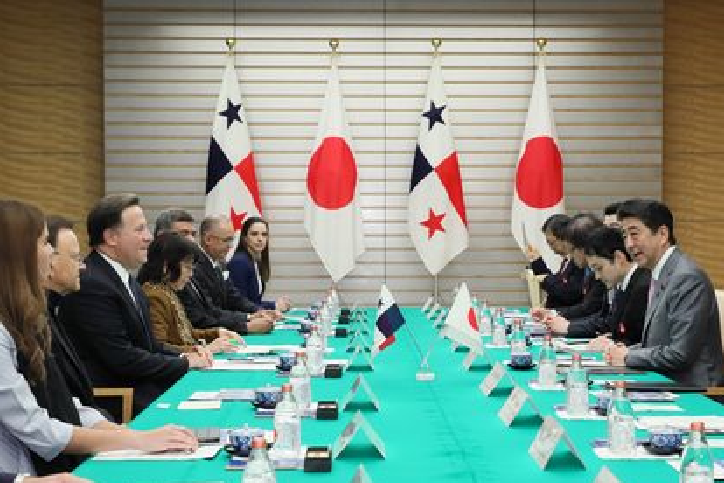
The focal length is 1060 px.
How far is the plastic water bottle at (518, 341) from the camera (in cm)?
470.7
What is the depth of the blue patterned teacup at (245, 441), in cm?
269.3
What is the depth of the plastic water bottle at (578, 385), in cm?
334.6
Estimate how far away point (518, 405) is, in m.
3.217
